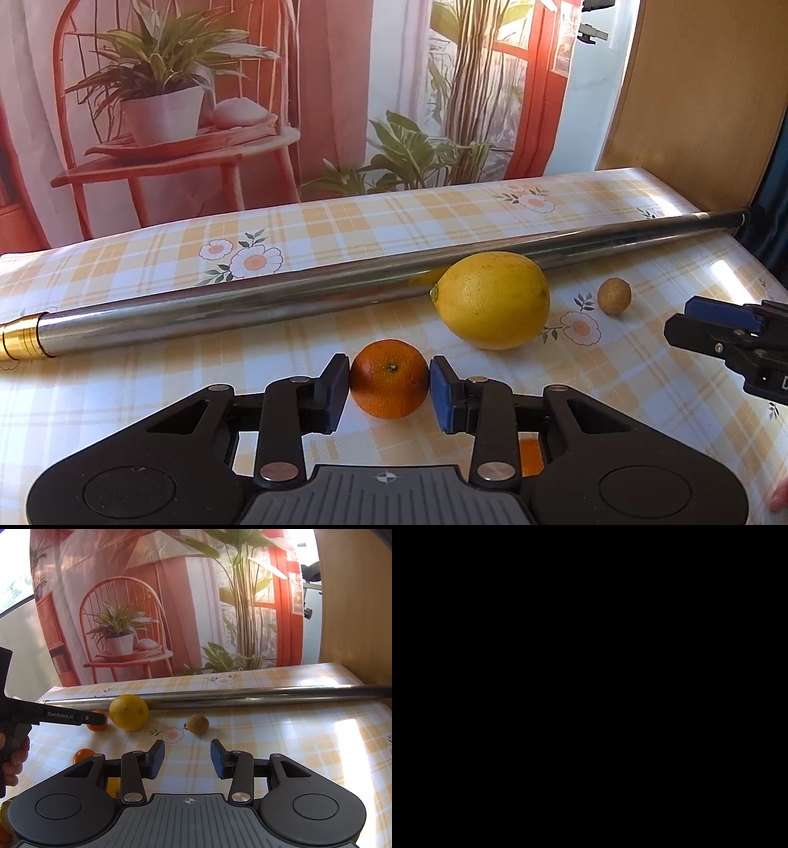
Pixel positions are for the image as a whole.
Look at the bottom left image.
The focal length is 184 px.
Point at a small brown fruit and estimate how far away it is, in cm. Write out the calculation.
Location: (197, 723)
Edges: (188, 718), (207, 729)
Span in the image = √((207 − 188)² + (729 − 718)²) = 22 px
True span ≈ 2.9 cm
Depth = focal length × true span / span in the image = 184 × 2.9 / 22 = 24.3 cm
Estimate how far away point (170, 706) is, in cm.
28.6
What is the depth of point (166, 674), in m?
0.751
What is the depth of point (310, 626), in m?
0.653
